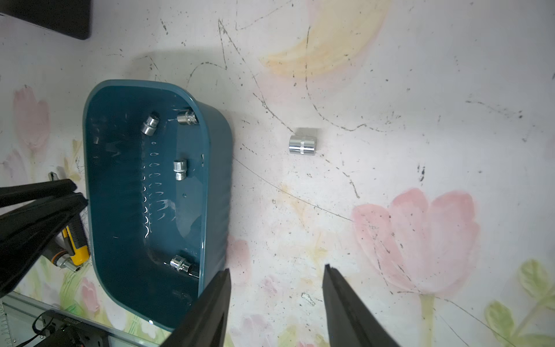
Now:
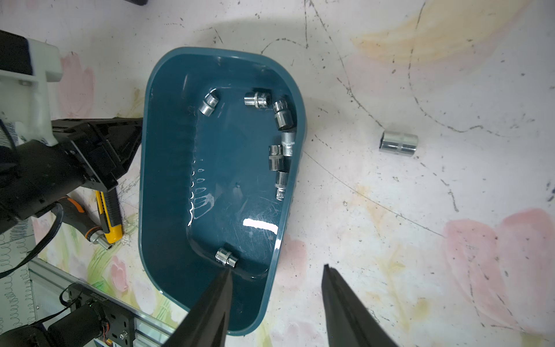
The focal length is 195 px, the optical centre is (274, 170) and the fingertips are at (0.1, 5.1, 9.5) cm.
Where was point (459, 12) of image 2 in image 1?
[335, 33]
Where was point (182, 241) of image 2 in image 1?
[140, 254]
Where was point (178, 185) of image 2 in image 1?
[130, 202]
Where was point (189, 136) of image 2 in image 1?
[136, 155]
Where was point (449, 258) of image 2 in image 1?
[359, 238]
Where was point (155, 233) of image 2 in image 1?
[109, 250]
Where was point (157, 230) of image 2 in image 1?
[111, 246]
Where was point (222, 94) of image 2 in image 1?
[161, 114]
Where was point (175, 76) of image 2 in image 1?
[109, 105]
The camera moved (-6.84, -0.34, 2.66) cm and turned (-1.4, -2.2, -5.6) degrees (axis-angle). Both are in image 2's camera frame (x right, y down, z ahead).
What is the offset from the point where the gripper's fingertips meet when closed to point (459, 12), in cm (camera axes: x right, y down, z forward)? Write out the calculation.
Same point in image 1: (335, 33)
Lens distortion: small
Corrected for the turn = (335, 33) rotated by (1.4, 2.2, 5.6) degrees = (358, 31)
Shift in x = 358 - 459 = -101 px
Pixels from centre = 358 - 274 = 84 px
Depth = (focal length * move right - pixels from centre * move ahead) / shift = (195 * (-6.84) - 84 * 2.66) / (-101) = (-1333.8 - 223.44) / (-101) = -1557.24 / (-101) = 15.4 cm
Right of the camera ~ 14.7 cm
Down from the camera ~ -11.7 cm
From the fingertips = (right, down, depth) - fingertips = (14.7, -11.7, 15.4) - (0.1, 5.1, 9.5) = (14.6, -16.8, 5.9) cm
Would closing now pinch that exact spot? no
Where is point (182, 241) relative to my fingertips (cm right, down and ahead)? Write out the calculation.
Same point in image 1: (140, 254)
Lens distortion: small
Corrected for the turn = (140, 254) rotated by (1.4, 2.2, 5.6) degrees = (145, 234)
Shift in x = 145 - 182 = -37 px
Pixels from centre = 145 - 274 = -129 px
Depth = (focal length * move right - pixels from centre * move ahead) / shift = (195 * (-6.84) - (-129) * 2.66) / (-37) = (-1333.8 - (-343.14)) / (-37) = -990.66 / (-37) = 26.8 cm
Right of the camera ~ -12.6 cm
Down from the camera ~ 9.1 cm
From the fingertips = (right, down, depth) - fingertips = (-12.6, 9.1, 26.8) - (0.1, 5.1, 9.5) = (-12.7, 4.0, 17.3) cm
Would closing now pinch that exact spot? no
